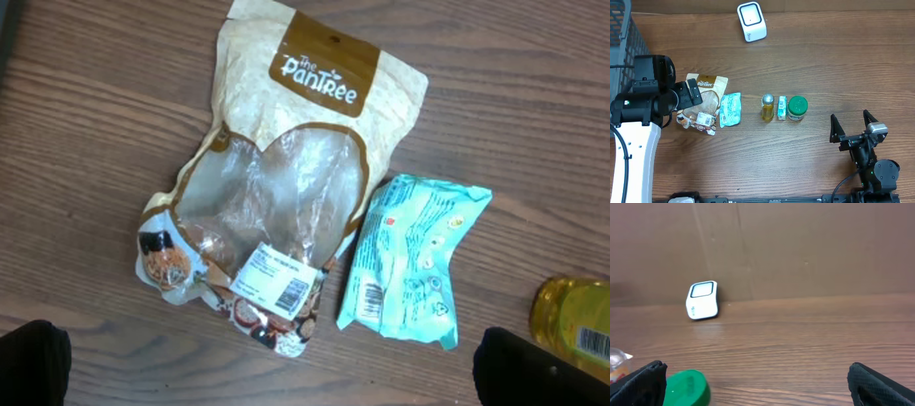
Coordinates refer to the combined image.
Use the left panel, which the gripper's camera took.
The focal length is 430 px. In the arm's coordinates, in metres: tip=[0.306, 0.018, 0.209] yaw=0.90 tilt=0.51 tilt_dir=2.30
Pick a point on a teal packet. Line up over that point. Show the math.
Teal packet: at (413, 259)
Going straight down, the gripper lands at: (239, 258)
Offset right in the image ≈ 0.119 m
Offset up in the image ≈ -0.001 m
Image right, in the arm's axes = (cos(yaw), sin(yaw)) = (cos(0.90), sin(0.90)) = (0.622, 0.783)
Image up, in the arm's axes = (-sin(yaw), cos(yaw)) = (-0.783, 0.622)
Move = offset right × image right + offset up × image up = 0.119 × (0.622, 0.783) + (-0.001) × (-0.783, 0.622) = (0.075, 0.093) m
Goal = tip + move = (0.306, 0.018) + (0.075, 0.093) = (0.381, 0.111) m
Distance to move = √(0.075² + 0.093²) = 0.119 m
Lined up already (within 0.02 m)? 0.119 ≥ 0.02, so no
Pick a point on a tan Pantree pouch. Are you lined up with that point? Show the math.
Tan Pantree pouch: at (287, 181)
Going straight down, the gripper lands at: (239, 258)
Offset right in the image ≈ 0.031 m
Offset up in the image ≈ 0.050 m
Image right, in the arm's axes = (cos(yaw), sin(yaw)) = (cos(0.90), sin(0.90)) = (0.622, 0.783)
Image up, in the arm's axes = (-sin(yaw), cos(yaw)) = (-0.783, 0.622)
Move = offset right × image right + offset up × image up = 0.031 × (0.622, 0.783) + 0.050 × (-0.783, 0.622) = (-0.020, 0.055) m
Goal = tip + move = (0.306, 0.018) + (-0.020, 0.055) = (0.286, 0.073) m
Distance to move = √((-0.020)² + 0.055²) = 0.059 m
Lined up (within 0.02 m)? 0.059 ≥ 0.02, so no
